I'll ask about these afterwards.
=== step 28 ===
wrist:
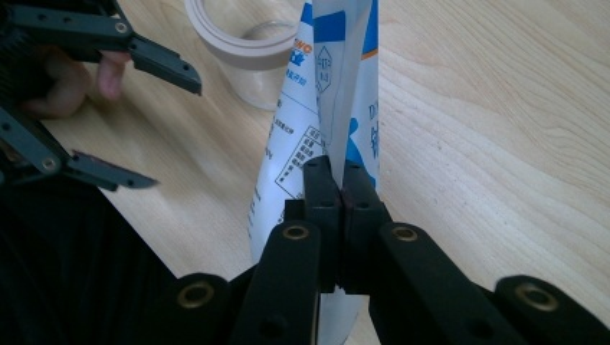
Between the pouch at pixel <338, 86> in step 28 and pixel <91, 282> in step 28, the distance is 11 inches.
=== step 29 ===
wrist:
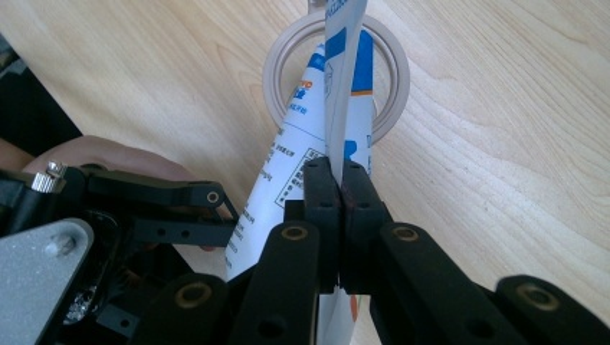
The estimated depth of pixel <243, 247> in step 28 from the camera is 9 inches.
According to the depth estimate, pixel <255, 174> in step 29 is 10 inches from the camera.
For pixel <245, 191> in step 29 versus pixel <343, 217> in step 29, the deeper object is pixel <245, 191> in step 29.
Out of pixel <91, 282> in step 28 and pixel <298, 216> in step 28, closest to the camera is pixel <298, 216> in step 28.
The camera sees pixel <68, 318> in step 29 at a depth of 5 inches.
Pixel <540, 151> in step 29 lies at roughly 10 inches from the camera.
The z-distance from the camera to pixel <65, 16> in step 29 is 11 inches.
